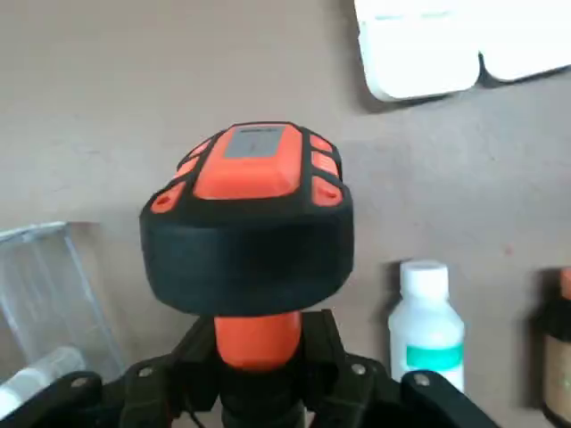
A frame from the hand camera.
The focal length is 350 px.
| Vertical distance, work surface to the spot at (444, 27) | 1.6 centimeters. |
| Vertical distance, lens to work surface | 24.3 centimeters. |
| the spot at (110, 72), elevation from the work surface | 0.0 centimeters. |
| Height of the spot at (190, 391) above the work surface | 14.1 centimeters. |
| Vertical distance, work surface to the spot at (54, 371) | 2.3 centimeters. |
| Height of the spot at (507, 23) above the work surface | 1.6 centimeters. |
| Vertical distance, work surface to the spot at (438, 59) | 2.0 centimeters. |
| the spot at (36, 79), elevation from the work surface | 0.0 centimeters. |
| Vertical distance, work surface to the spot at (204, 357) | 14.1 centimeters. |
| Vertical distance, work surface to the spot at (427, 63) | 2.2 centimeters. |
